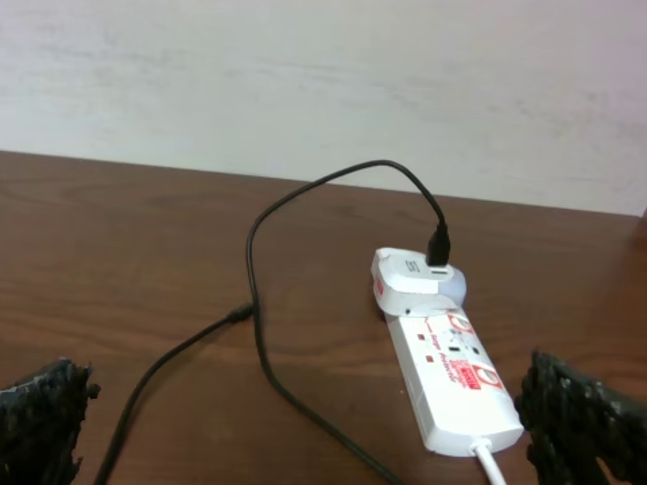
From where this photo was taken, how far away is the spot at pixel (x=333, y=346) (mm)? 343 millimetres
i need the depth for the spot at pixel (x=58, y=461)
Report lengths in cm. 7.9 centimetres
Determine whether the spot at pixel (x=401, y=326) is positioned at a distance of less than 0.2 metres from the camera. Nope
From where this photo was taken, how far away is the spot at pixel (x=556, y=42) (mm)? 565 millimetres
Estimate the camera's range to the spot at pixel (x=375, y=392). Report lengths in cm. 30.9 centimetres
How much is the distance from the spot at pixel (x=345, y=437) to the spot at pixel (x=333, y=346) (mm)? 80 millimetres
